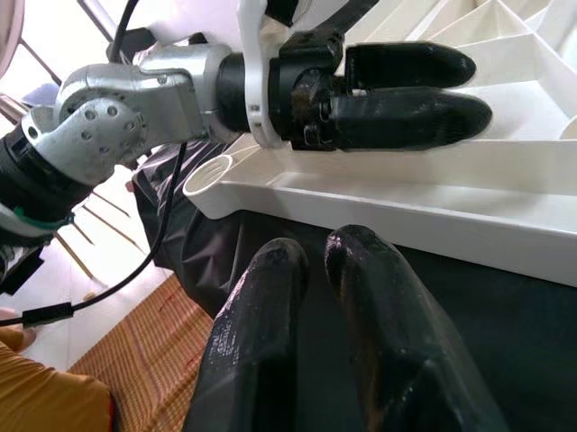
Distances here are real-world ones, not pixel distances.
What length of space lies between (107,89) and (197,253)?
16.1 centimetres

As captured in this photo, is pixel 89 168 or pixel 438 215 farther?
pixel 89 168

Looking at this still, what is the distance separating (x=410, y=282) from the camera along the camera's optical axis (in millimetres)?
68

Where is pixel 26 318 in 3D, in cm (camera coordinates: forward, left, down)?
(31.1, 22.5, 8.9)

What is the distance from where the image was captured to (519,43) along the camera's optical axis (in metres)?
0.251

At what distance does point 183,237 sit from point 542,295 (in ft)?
0.961

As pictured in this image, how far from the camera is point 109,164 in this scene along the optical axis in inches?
8.88

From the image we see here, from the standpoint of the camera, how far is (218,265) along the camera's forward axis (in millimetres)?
292

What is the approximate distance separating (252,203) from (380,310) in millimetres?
245

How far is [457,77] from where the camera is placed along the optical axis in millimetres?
198

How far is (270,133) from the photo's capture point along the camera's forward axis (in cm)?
19.6

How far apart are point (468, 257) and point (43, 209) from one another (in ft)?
0.819

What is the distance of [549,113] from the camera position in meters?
0.219

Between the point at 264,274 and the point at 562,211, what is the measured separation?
0.154 metres

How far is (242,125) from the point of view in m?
0.207

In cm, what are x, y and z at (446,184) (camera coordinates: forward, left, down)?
(21.3, -9.3, -1.8)

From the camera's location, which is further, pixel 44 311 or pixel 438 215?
pixel 44 311

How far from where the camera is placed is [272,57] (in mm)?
182

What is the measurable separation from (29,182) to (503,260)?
0.258 meters

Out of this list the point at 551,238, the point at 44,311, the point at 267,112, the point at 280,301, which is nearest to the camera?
the point at 280,301

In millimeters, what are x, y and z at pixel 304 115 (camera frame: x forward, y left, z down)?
(178, -8, -48)

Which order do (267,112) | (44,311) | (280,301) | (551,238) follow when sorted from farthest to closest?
1. (44,311)
2. (267,112)
3. (551,238)
4. (280,301)
